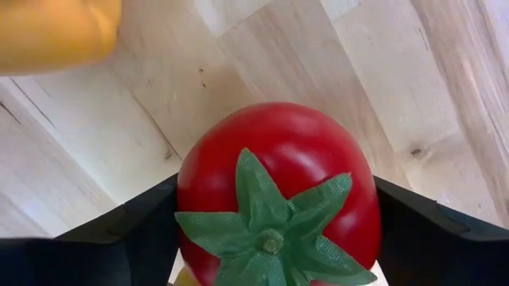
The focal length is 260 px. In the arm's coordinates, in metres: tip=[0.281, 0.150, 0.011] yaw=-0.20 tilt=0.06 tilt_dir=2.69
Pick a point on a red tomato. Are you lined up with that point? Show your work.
Red tomato: pixel (278, 191)
Going straight down, the gripper lands at: (279, 186)
Gap right in the image ≈ -0.002 m
Gap up in the image ≈ 0.018 m
Image right, in the arm's axes = (cos(yaw), sin(yaw)) = (cos(-0.20), sin(-0.20)) = (0.980, -0.199)
Image up, in the arm's axes = (-sin(yaw), cos(yaw)) = (0.199, 0.980)
Move = gap right × image right + gap up × image up = -0.002 × (0.980, -0.199) + 0.018 × (0.199, 0.980) = (0.002, 0.018) m
New position = tip + move = (0.281, 0.150) + (0.002, 0.018) = (0.283, 0.168) m
Distance to move = √(0.002² + 0.018²) = 0.018 m
Lined up (within 0.02 m)? 0.018 < 0.02, so yes
